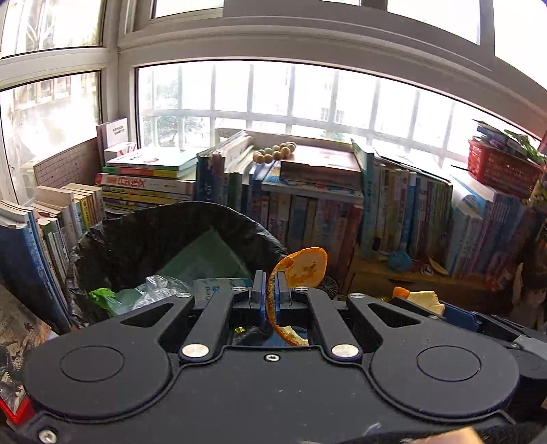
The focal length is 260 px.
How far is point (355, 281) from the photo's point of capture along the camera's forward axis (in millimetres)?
550

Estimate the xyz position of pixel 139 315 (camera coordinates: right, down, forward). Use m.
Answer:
(-0.046, 0.035, 0.075)

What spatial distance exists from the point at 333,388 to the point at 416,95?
77.6 centimetres

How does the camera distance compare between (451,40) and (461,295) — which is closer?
(451,40)

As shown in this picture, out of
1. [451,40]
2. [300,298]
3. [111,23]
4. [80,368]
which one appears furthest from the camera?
[111,23]

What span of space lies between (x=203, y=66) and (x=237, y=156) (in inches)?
14.42

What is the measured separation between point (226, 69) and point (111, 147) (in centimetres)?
41.8

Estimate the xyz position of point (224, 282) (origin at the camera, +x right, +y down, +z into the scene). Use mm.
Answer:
(-75, 105, 387)

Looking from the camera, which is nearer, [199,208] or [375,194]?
[199,208]

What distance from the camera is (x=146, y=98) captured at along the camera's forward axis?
0.719m

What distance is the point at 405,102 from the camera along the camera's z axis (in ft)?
1.999

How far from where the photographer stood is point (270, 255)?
321 millimetres

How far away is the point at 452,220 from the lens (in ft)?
1.619

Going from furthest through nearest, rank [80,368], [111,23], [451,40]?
[111,23] → [451,40] → [80,368]

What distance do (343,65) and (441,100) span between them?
0.333 meters

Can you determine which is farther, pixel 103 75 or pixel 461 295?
pixel 103 75

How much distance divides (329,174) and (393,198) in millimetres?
156

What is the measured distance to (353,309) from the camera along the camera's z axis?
89mm

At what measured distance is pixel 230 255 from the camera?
389mm

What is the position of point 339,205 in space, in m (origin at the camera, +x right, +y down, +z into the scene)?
(0.138, -0.020, 0.511)

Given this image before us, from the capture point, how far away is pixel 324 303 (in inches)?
3.56

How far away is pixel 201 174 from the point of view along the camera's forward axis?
48.6cm

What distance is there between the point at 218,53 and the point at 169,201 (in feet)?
1.313
